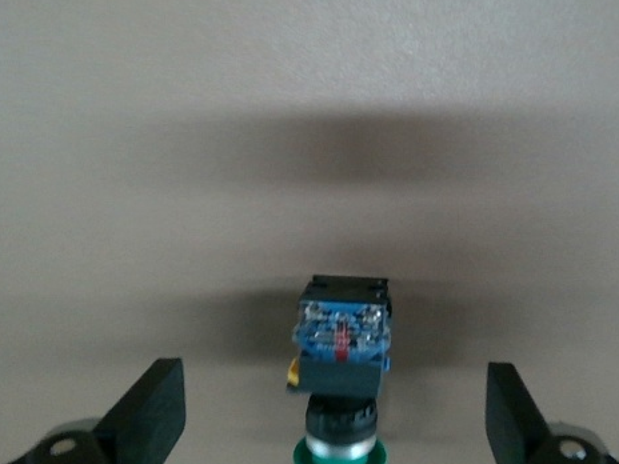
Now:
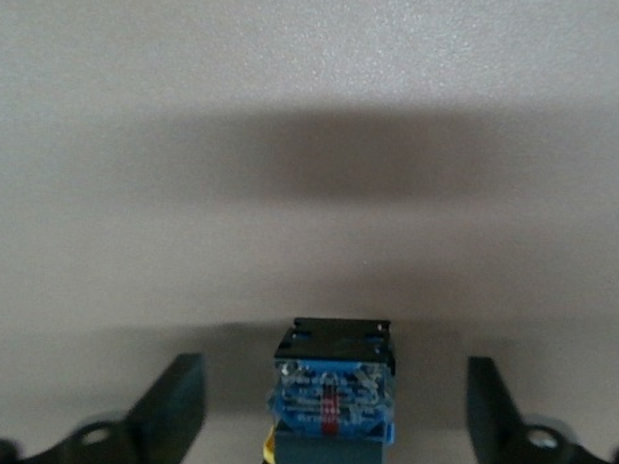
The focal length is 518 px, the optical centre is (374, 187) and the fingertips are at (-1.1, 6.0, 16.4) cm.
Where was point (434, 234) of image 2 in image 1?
[429, 212]
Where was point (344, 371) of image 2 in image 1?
[353, 311]
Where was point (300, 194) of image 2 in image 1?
[313, 180]
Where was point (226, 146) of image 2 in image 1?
[247, 142]
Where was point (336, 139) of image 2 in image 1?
[345, 136]
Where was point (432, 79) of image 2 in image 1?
[429, 89]
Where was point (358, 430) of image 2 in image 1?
[362, 356]
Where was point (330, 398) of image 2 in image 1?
[342, 331]
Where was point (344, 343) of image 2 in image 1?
[353, 292]
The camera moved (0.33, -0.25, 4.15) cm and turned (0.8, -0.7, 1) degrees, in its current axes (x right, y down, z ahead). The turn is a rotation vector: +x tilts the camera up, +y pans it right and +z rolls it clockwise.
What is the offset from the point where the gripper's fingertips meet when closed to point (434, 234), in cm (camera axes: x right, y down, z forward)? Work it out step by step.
In image 1: (429, 212)
Lens distortion: small
With the camera's turn undone = (429, 212) rotated by (-0.8, 0.7, -1) degrees = (436, 218)
Parallax in y = 218 - 234 = -16 px
Pixels from centre = 218 - 187 = 31 px
Depth = (focal length * move down - pixels from centre * move ahead) / parallax = (518 * (-0.25) - 31 * 4.15) / (-16) = (-129.5 - 128.65) / (-16) = -258.15 / (-16) = 16.1 cm
Right of the camera = (x - centre x) * depth / focal length = (434 - 374) * 16.1 / 518 = 1.9 cm
Down from the camera = (y - centre y) * depth / focal length = (234 - 187) * 16.1 / 518 = 1.5 cm
From the fingertips = (right, down, depth) - fingertips = (1.9, 1.5, 16.1) - (-1.1, 6.0, 16.4) = (3.0, -4.5, -0.3) cm
Between the fingers? no
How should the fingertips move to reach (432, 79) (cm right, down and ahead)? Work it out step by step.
In image 1: (429, 89)
Lens distortion: small
With the camera's turn undone = (429, 89) rotated by (-0.8, 0.7, -1) degrees = (434, 95)
Parallax in y = 95 - 79 = 16 px
Pixels from centre = 95 - 187 = -92 px
Depth = (focal length * move down - pixels from centre * move ahead) / parallax = (518 * (-0.25) - (-92) * 4.15) / 16 = (-129.5 - (-381.8)) / 16 = 252.3 / 16 = 15.8 cm
Right of the camera = (x - centre x) * depth / focal length = (432 - 374) * 15.8 / 518 = 1.8 cm
Down from the camera = (y - centre y) * depth / focal length = (79 - 187) * 15.8 / 518 = -3.3 cm
From the fingertips = (right, down, depth) - fingertips = (1.8, -3.3, 15.8) - (-1.1, 6.0, 16.4) = (2.9, -9.3, -0.6) cm
Between the fingers? no
